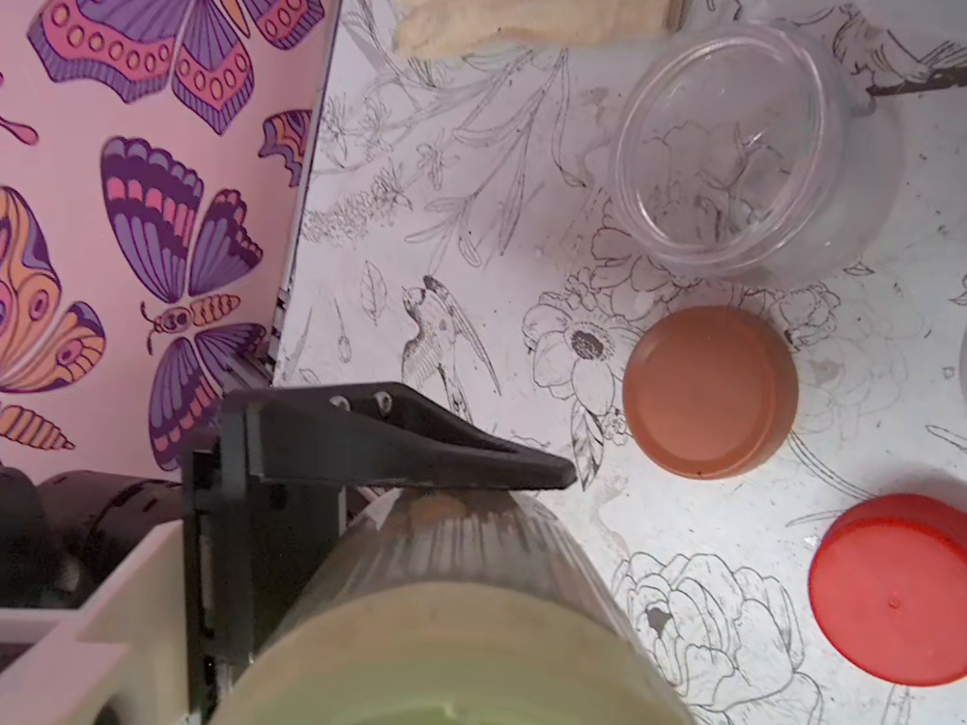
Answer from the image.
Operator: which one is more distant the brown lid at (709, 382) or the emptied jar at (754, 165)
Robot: The brown lid.
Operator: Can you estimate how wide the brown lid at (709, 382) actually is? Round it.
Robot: 8 cm.
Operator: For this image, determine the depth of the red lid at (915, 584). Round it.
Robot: 26 cm.
